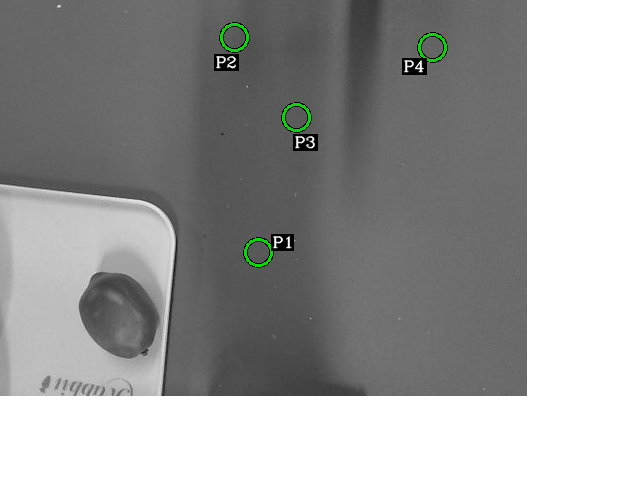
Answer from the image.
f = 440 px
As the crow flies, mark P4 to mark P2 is 0.155 m.
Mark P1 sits 0.361 m from the camera.
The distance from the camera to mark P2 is 0.354 m.
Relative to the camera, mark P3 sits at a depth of 0.349 m.
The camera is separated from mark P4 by 0.330 m.
